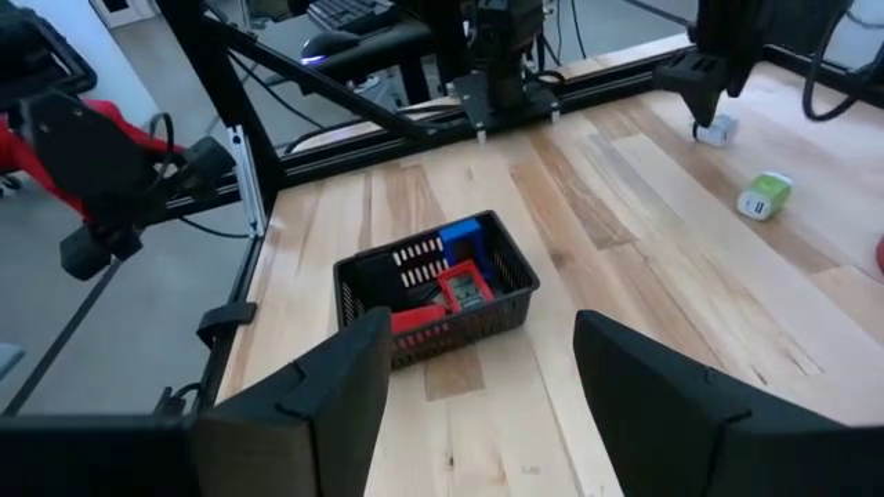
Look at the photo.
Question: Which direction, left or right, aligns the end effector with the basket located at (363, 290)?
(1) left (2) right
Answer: 1

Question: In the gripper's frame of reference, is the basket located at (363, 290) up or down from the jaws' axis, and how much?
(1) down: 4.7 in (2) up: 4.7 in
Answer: 1

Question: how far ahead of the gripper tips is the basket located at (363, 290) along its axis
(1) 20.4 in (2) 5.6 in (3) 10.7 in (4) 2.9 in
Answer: 3

